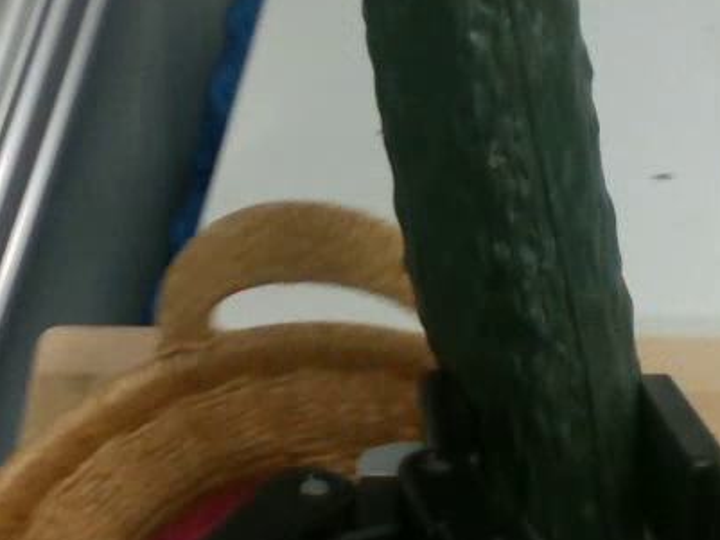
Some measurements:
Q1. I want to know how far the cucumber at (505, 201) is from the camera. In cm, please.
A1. The cucumber at (505, 201) sits about 14.9 centimeters away.

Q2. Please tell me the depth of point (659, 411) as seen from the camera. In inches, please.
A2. Roughly 6.1 inches from the viewpoint.

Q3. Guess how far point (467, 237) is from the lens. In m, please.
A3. 0.152 meters, roughly.

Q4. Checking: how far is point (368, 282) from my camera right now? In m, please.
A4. Looks like 0.310 meters.

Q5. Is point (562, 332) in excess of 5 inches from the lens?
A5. Yes

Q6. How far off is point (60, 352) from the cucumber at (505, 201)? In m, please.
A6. Estimated: 0.324 meters.

